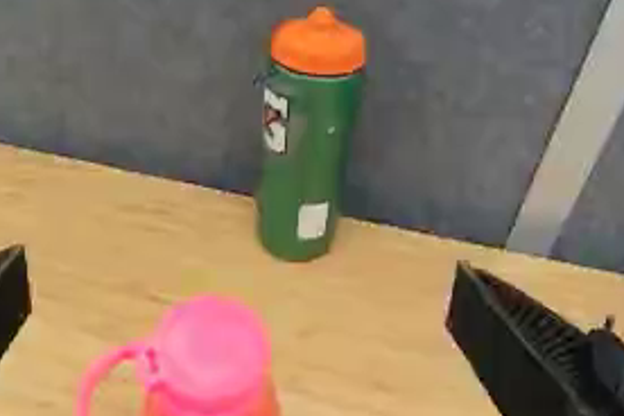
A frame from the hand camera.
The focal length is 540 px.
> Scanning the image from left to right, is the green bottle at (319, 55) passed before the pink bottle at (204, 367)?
no
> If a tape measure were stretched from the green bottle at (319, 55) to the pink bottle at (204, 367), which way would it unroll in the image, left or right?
left
